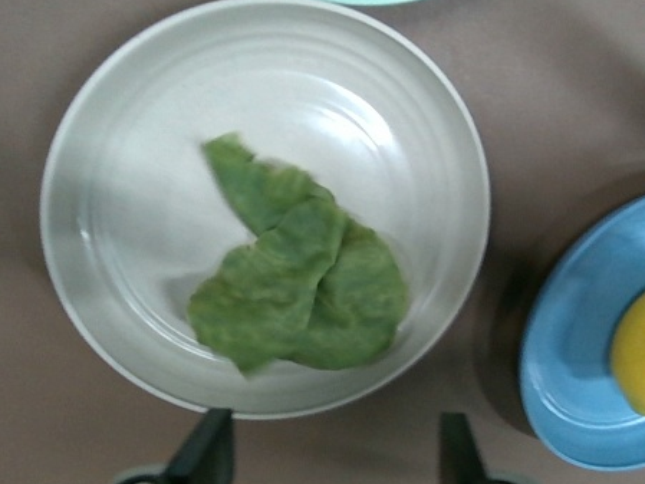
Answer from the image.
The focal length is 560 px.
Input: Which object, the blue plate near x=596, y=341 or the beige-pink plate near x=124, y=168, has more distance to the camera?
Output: Probably the blue plate.
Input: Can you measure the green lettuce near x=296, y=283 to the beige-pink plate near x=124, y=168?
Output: Roughly 0.091 m in a straight line.
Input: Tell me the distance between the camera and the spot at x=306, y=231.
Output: That's 0.262 m.
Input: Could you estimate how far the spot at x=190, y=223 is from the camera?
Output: Close to 0.258 m.
